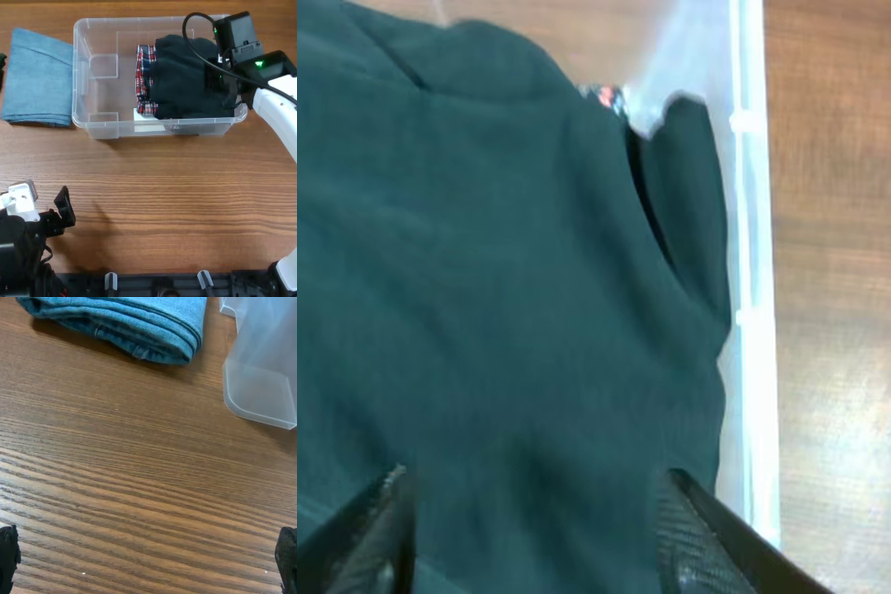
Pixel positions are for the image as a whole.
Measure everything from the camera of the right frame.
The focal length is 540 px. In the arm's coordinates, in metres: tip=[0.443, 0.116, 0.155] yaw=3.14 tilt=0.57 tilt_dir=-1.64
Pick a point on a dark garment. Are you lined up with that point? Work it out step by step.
Dark garment: at (403, 283)
Spot straight below the gripper: (533, 425)
Gap right in the picture: about -0.049 m
Gap up in the picture: about 0.053 m
Picture right, in the arm's axes = (cos(yaw), sin(yaw)) = (cos(3.14), sin(3.14)) = (-1.000, 0.002)
Picture up, in the arm's axes = (-sin(yaw), cos(yaw)) = (-0.002, -1.000)
Move = gap right * picture right + gap up * picture up = -0.049 * (-1.000, 0.002) + 0.053 * (-0.002, -1.000) = (0.049, -0.053) m
Target = tip + move = (0.443, 0.116) + (0.049, -0.053) = (0.492, 0.063) m
Distance to move = sqrt(0.049^2 + (-0.053)^2) = 0.072 m
Lined up (within 0.02 m)? 0.072 >= 0.02, so no
